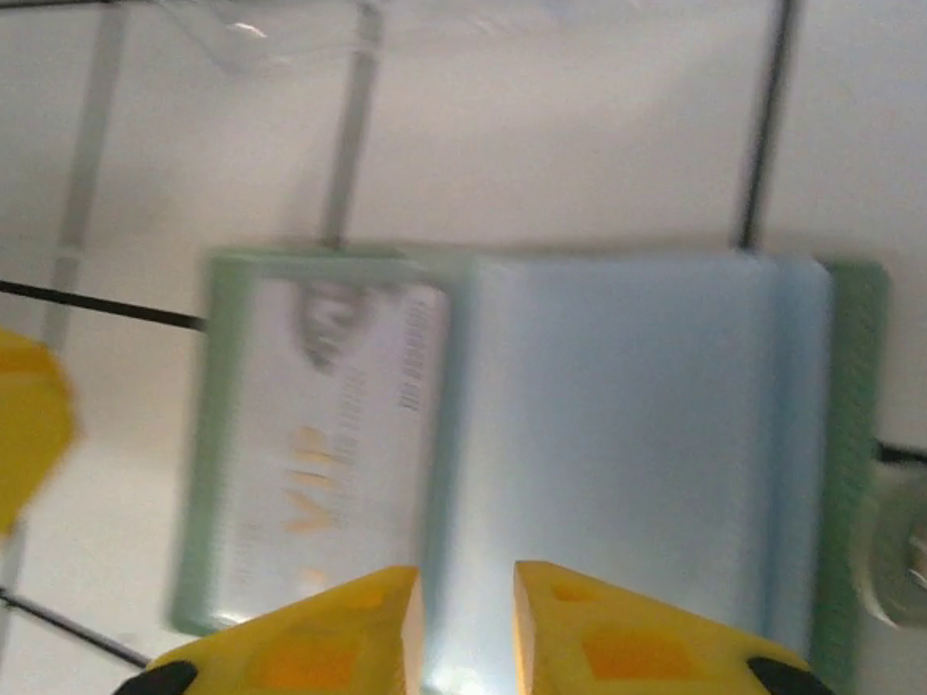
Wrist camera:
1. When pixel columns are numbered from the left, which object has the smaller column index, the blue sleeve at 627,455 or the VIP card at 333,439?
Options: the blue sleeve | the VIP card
the VIP card
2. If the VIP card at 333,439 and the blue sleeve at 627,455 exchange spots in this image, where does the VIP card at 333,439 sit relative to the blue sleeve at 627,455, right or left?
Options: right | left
right
